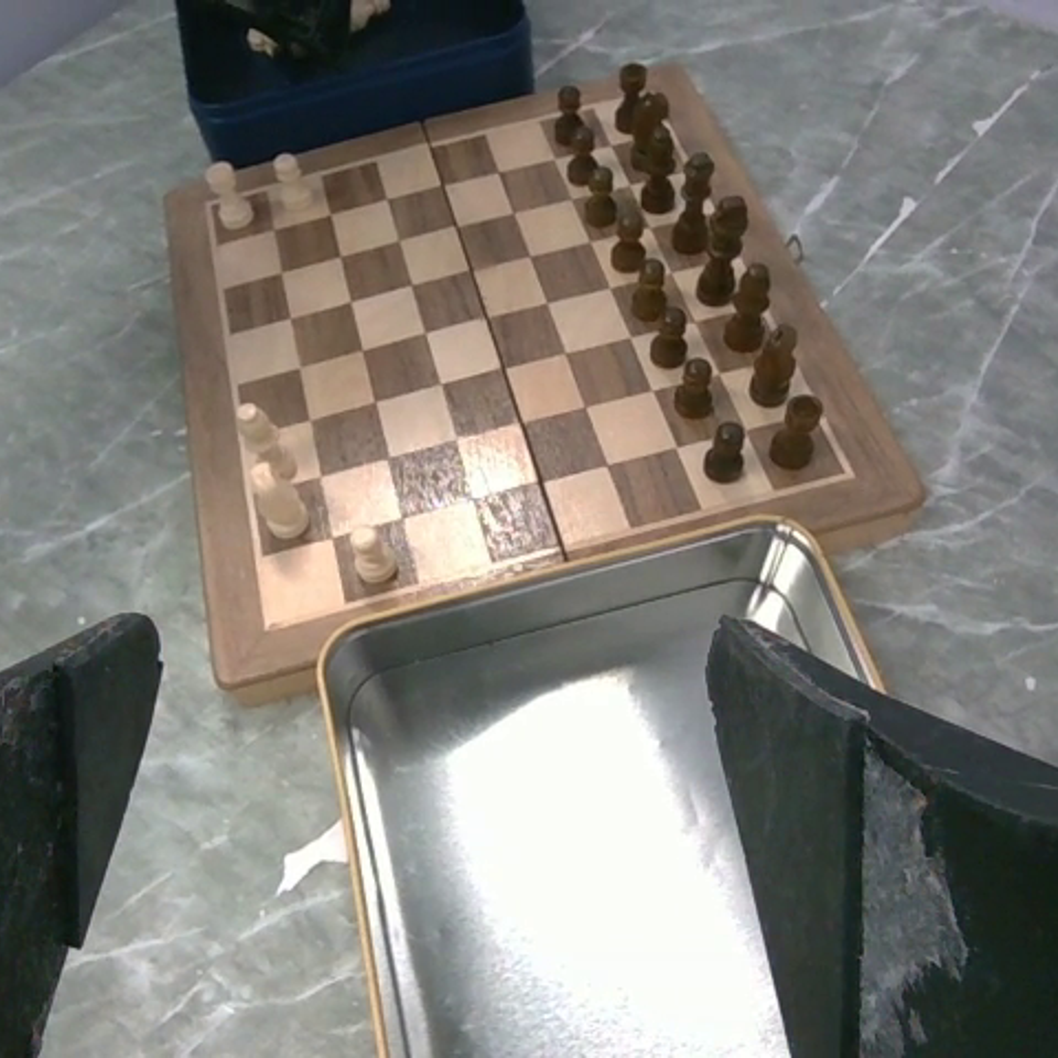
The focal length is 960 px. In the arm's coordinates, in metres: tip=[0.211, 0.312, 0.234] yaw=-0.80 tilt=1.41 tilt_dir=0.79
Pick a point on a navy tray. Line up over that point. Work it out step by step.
Navy tray: at (439, 60)
Going straight down, the gripper lands at: (518, 895)
Offset right in the image ≈ -0.027 m
Offset up in the image ≈ 0.394 m
Image right, in the arm's axes = (cos(yaw), sin(yaw)) = (cos(-0.80), sin(-0.80)) = (0.697, -0.717)
Image up, in the arm's axes = (-sin(yaw), cos(yaw)) = (0.717, 0.697)
Move = offset right × image right + offset up × image up = -0.027 × (0.697, -0.717) + 0.394 × (0.717, 0.697) = (0.264, 0.294) m
Goal = tip + move = (0.211, 0.312) + (0.264, 0.294) = (0.475, 0.606) m
Length of the move = √(0.264² + 0.294²) = 0.395 m
Already lined up (within 0.02 m)? 0.395 ≥ 0.02, so no
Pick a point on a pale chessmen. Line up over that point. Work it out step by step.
Pale chessmen: at (258, 428)
Going straight down, the gripper lands at: (518, 895)
Offset right in the image ≈ -0.097 m
Offset up in the image ≈ 0.168 m
Image right, in the arm's axes = (cos(yaw), sin(yaw)) = (cos(-0.80), sin(-0.80)) = (0.697, -0.717)
Image up, in the arm's axes = (-sin(yaw), cos(yaw)) = (0.717, 0.697)
Move = offset right × image right + offset up × image up = -0.097 × (0.697, -0.717) + 0.168 × (0.717, 0.697) = (0.053, 0.187) m
Goal = tip + move = (0.211, 0.312) + (0.053, 0.187) = (0.264, 0.499) m
Length of the move = √(0.053² + 0.187²) = 0.194 m
Already lined up (within 0.02 m)? 0.194 ≥ 0.02, so no
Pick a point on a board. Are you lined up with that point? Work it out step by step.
Board: at (406, 314)
Going straight down, the gripper lands at: (518, 895)
Offset right in the image ≈ -0.044 m
Offset up in the image ≈ 0.252 m
Image right, in the arm's axes = (cos(yaw), sin(yaw)) = (cos(-0.80), sin(-0.80)) = (0.697, -0.717)
Image up, in the arm's axes = (-sin(yaw), cos(yaw)) = (0.717, 0.697)
Move = offset right × image right + offset up × image up = -0.044 × (0.697, -0.717) + 0.252 × (0.717, 0.697) = (0.150, 0.207) m
Goal = tip + move = (0.211, 0.312) + (0.150, 0.207) = (0.361, 0.519) m
Length of the move = √(0.150² + 0.207²) = 0.256 m
Lined up (within 0.02 m)? 0.256 ≥ 0.02, so no
